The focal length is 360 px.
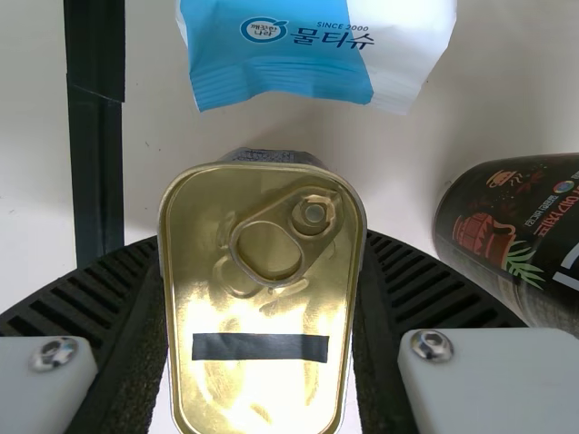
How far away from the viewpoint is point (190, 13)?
9.5cm

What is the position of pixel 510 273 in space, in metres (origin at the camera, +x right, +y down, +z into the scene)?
(0.073, 0.019, 0.117)

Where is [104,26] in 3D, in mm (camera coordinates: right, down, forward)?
(-67, -70, 129)

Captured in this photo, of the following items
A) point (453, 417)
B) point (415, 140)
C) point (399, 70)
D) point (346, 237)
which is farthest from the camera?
point (415, 140)

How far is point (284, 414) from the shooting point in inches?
4.03

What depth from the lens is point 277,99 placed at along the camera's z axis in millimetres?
145

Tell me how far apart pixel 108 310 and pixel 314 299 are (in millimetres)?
51

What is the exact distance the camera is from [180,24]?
0.10 meters

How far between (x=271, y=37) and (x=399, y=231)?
0.10 metres

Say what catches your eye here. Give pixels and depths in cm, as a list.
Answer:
- gold tin [262, 307]: 9.7 cm
- dark can [517, 235]: 11.7 cm

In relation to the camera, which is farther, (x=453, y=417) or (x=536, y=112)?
(x=536, y=112)

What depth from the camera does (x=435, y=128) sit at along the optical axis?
0.526ft

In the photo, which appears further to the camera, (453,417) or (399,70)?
(399,70)

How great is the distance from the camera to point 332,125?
0.15 meters

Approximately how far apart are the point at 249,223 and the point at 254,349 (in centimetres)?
3.5

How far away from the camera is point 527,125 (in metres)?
0.17

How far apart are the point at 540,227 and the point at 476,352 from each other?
71 millimetres

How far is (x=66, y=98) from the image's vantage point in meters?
0.13
